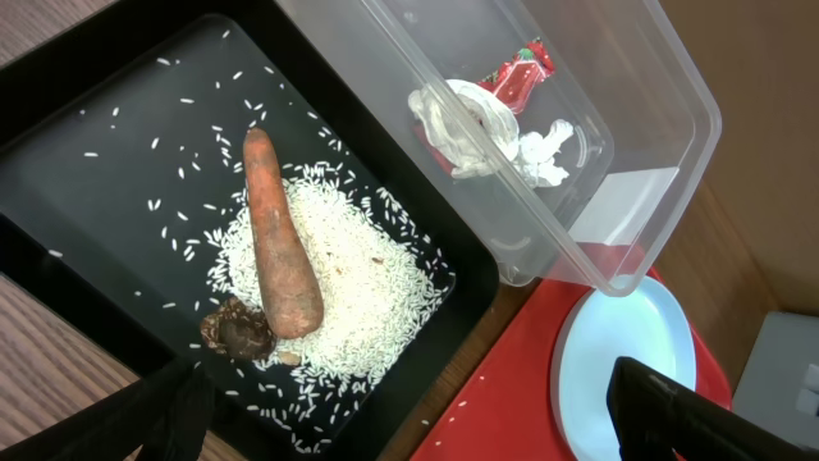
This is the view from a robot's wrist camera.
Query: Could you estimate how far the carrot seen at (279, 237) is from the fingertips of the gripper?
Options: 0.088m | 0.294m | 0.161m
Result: 0.161m
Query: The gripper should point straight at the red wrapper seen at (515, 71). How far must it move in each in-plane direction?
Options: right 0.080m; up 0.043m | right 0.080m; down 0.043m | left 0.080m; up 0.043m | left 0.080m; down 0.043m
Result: right 0.080m; up 0.043m
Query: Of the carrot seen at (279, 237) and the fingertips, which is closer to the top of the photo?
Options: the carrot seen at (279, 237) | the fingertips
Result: the carrot seen at (279, 237)
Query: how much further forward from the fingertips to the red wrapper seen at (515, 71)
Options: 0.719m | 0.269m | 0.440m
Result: 0.269m
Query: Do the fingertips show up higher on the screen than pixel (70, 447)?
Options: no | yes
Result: yes
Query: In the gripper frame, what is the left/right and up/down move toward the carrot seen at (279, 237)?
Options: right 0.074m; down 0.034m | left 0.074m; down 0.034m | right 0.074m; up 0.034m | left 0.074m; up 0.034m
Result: left 0.074m; down 0.034m
